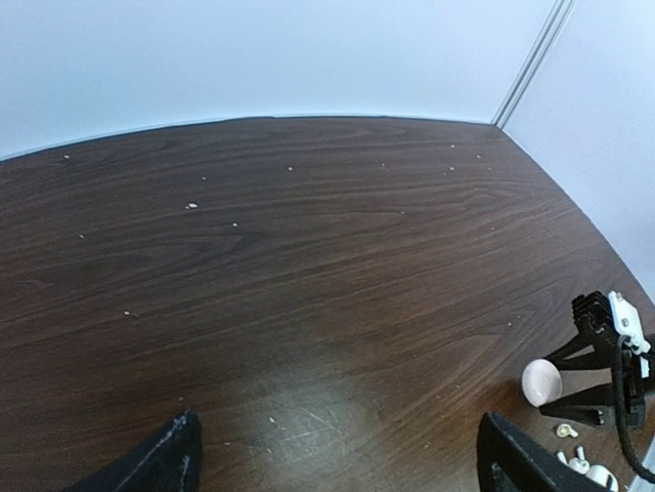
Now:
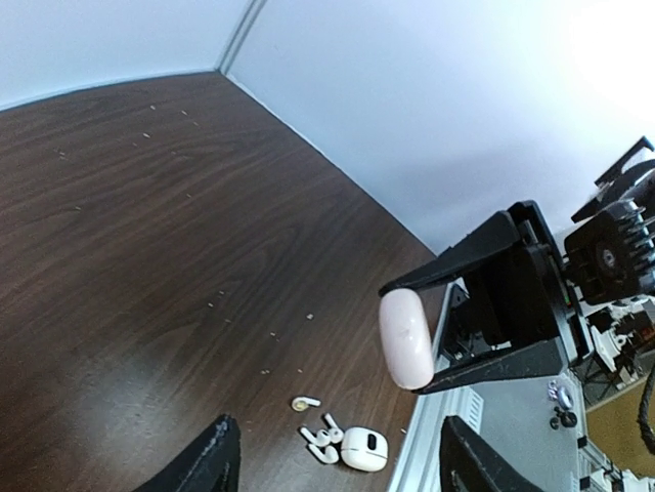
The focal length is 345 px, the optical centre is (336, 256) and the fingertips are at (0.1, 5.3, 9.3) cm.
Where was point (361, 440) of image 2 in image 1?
[603, 475]
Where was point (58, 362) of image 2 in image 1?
[380, 331]
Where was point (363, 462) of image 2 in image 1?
out of view
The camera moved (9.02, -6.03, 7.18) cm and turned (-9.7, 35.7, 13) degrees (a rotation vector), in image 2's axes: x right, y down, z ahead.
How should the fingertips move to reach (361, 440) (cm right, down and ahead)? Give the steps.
Match in image 1: (603, 475)
Lens distortion: too large to triangulate
Depth: about 31.8 cm
Right of the camera: about 2.6 cm
Down from the camera: about 18.7 cm
From the fingertips = (right, down, depth) - fingertips = (2.6, 18.7, 31.8) - (0.1, 5.3, 9.3) = (2.5, 13.4, 22.5) cm
Between the fingers? no
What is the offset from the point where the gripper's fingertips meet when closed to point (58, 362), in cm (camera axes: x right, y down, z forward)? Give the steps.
Match in image 1: (380, 331)
Lens distortion: too large to triangulate
Depth: about 21.8 cm
Right of the camera: about -23.5 cm
Down from the camera: about 9.0 cm
From the fingertips = (right, down, depth) - fingertips = (-23.5, 9.0, 21.8) - (0.1, 5.3, 9.3) = (-23.6, 3.7, 12.5) cm
Between the fingers? no
